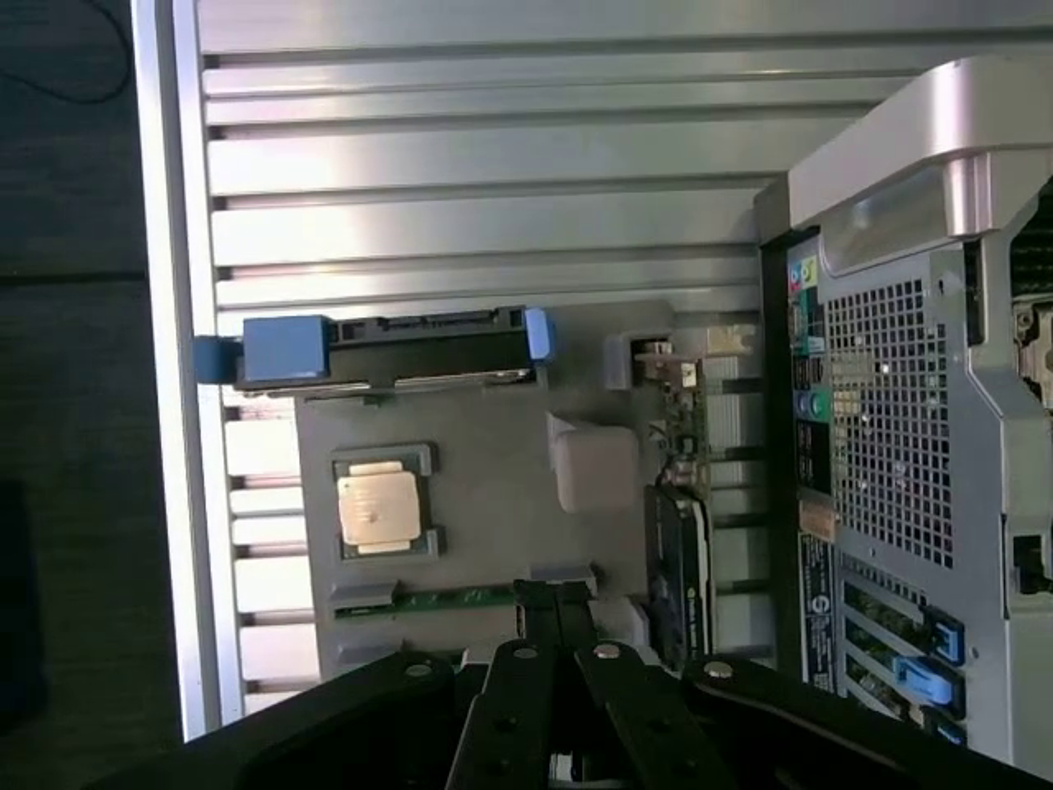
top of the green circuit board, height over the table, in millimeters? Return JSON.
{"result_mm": 35}
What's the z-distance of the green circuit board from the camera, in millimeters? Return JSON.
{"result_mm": 359}
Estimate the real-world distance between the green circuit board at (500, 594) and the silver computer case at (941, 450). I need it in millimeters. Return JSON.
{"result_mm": 225}
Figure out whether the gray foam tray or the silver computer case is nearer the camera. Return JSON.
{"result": "silver computer case"}
